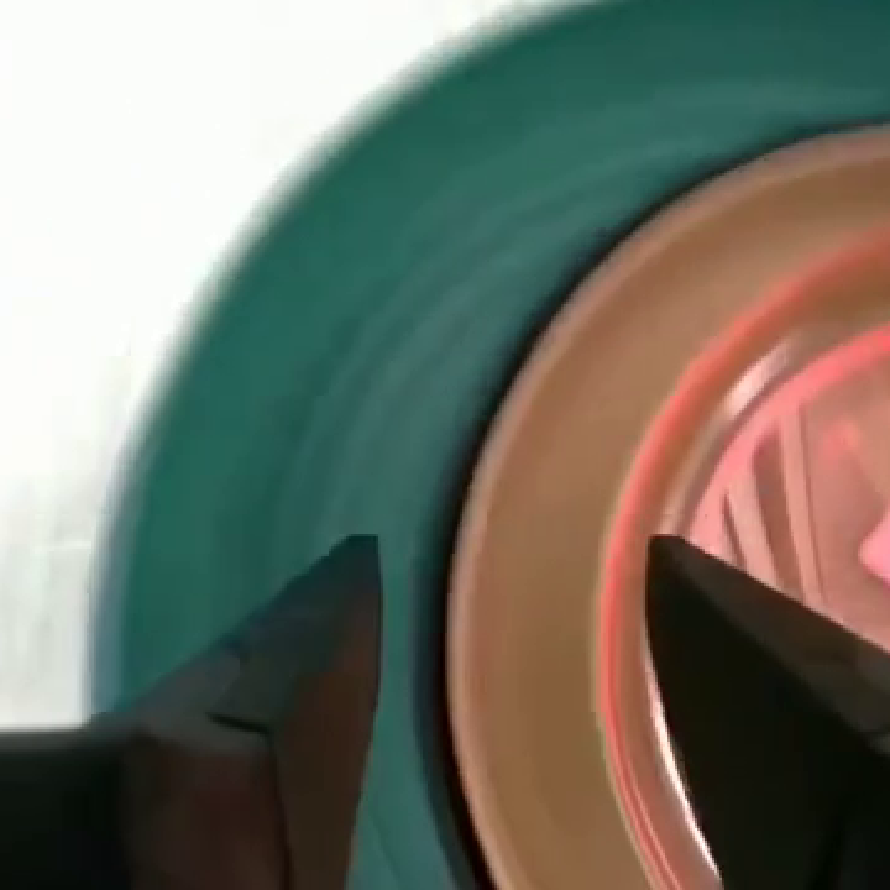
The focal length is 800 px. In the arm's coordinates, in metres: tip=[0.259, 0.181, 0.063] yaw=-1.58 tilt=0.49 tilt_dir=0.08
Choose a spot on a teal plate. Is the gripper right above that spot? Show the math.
Teal plate: at (389, 295)
Where the gripper would land: (509, 572)
Error right in the picture ≈ -0.023 m
Error up in the picture ≈ 0.054 m
Picture right, in the arm's axes = (cos(yaw), sin(yaw)) = (cos(-1.58), sin(-1.58)) = (-0.009, -1.000)
Picture up, in the arm's axes = (-sin(yaw), cos(yaw)) = (1.000, -0.009)
Move = error right * picture right + error up * picture up = -0.023 * (-0.009, -1.000) + 0.054 * (1.000, -0.009) = (0.054, 0.023) m
New position = tip + move = (0.259, 0.181) + (0.054, 0.023) = (0.313, 0.204) m
Length of the move = sqrt(0.054^2 + 0.023^2) = 0.059 m
Lined up (within 0.02 m)? 0.059 >= 0.02, so no
